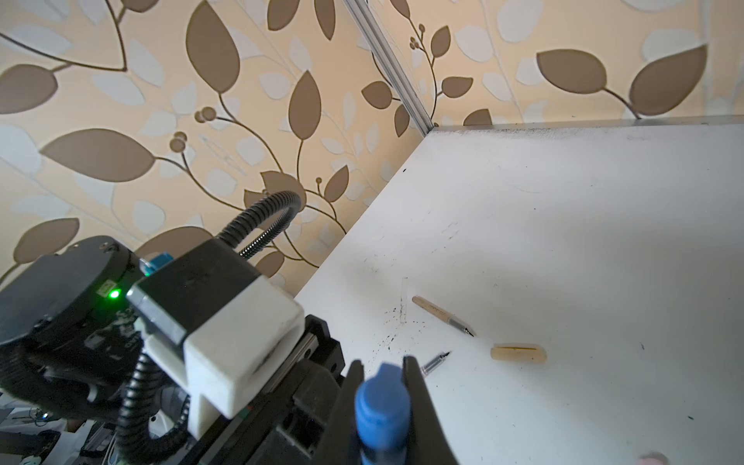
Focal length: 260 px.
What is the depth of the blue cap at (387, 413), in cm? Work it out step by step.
Real size ≈ 1.4 cm
Edges: (354, 413), (411, 413)
Size in pixels = 411 − 354 = 57 px
Depth = focal length × real size ÷ size in pixels = 260 × 1.4 ÷ 57 = 6.4 cm
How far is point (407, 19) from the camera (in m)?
0.59
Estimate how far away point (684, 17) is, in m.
0.31
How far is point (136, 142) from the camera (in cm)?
52.6
